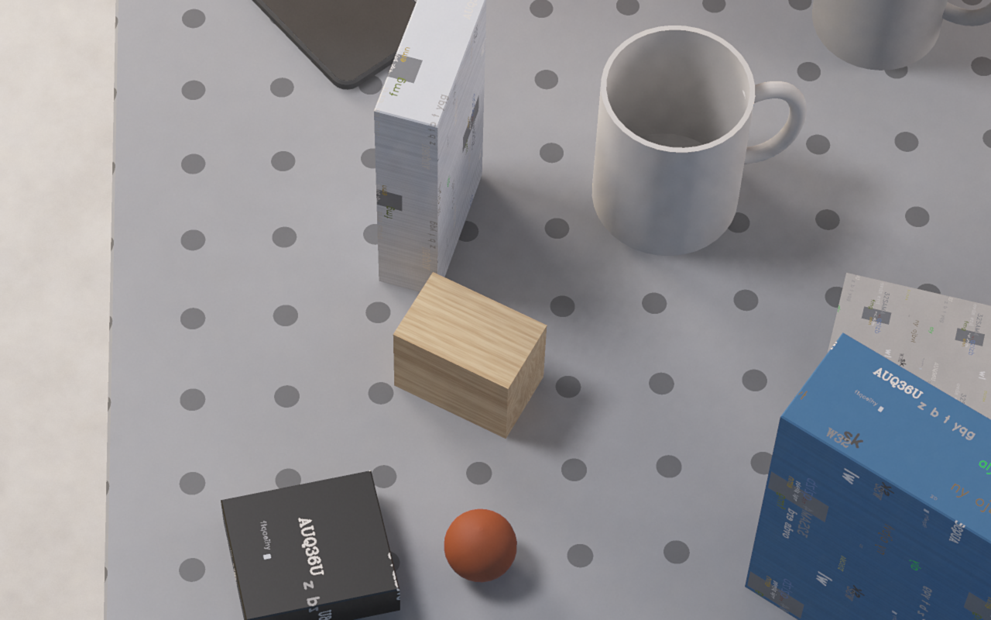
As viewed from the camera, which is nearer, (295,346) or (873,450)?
(873,450)

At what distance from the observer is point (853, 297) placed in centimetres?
170.9

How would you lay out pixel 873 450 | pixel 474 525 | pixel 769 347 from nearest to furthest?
pixel 873 450 → pixel 474 525 → pixel 769 347

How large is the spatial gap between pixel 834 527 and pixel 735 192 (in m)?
0.27

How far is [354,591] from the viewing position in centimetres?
159.2

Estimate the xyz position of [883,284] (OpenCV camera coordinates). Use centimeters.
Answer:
(22.3, -1.4, 171.4)

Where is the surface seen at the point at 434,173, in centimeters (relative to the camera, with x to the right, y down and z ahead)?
(-3.3, -7.3, 160.8)

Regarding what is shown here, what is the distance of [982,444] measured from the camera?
4.770 ft

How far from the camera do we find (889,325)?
1.70 meters

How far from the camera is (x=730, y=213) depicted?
1.73m

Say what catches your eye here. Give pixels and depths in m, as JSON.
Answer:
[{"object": "box", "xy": [312, 551], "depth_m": 1.604}, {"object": "ball", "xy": [480, 545], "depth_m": 1.595}]

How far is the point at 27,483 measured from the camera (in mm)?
2668

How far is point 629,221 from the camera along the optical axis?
171.6 centimetres

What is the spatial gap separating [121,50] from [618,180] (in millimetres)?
328

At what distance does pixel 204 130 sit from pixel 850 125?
1.268 feet

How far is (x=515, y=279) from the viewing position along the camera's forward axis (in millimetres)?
1725

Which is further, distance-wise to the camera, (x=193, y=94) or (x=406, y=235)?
(x=193, y=94)

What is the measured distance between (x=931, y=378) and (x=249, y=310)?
391mm
